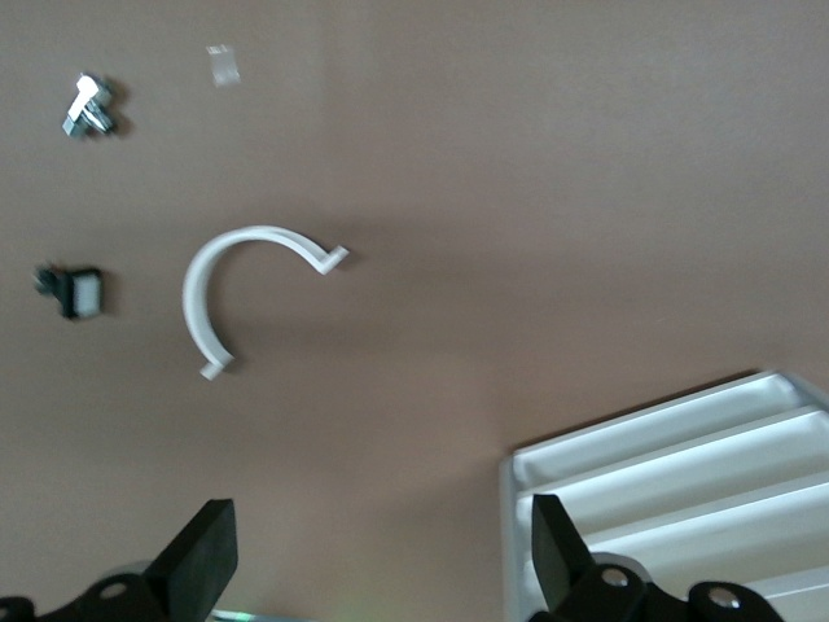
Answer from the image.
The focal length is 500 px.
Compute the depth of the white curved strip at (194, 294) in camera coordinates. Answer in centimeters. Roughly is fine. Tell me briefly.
It's about 49 centimeters away.
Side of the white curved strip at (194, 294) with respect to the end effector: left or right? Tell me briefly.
Hmm, left.
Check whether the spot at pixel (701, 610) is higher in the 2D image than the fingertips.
No.
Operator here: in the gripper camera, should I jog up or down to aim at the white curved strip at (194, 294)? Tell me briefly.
Head up to aim at the white curved strip at (194, 294).
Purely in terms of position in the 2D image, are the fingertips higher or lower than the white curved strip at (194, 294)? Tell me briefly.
In the 2D image, the fingertips appear lower than the white curved strip at (194, 294).
